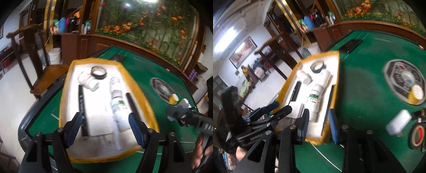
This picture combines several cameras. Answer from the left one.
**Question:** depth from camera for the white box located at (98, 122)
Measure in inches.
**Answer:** Its depth is about 6.9 in.

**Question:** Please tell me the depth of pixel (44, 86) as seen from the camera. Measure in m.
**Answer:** 0.531 m from the camera.

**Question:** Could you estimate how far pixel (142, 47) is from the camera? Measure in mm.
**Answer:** It's about 1117 mm away.

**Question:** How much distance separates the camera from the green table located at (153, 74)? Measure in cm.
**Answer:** I'd say 42.6 cm.

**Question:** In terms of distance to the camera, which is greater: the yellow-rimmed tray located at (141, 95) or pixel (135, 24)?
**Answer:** Pixel (135, 24) is further away.

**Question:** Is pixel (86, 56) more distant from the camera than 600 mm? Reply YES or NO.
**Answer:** YES

